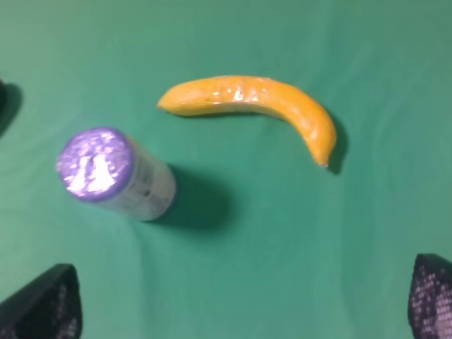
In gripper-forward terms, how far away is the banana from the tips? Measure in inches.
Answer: 12.2 inches
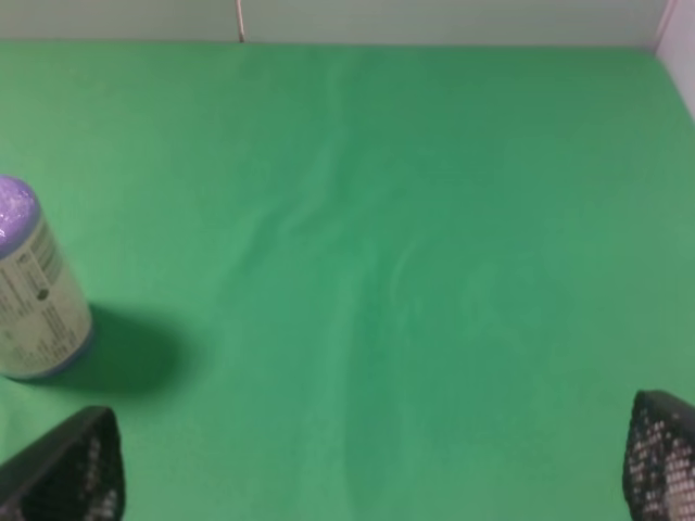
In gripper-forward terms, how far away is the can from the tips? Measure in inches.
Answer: 8.8 inches
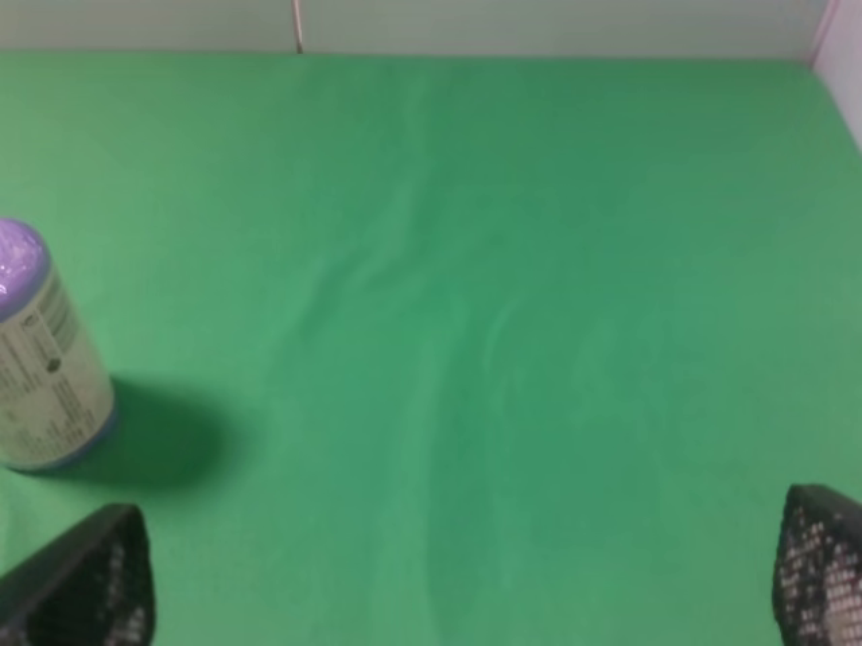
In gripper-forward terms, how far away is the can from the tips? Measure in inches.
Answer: 9.0 inches
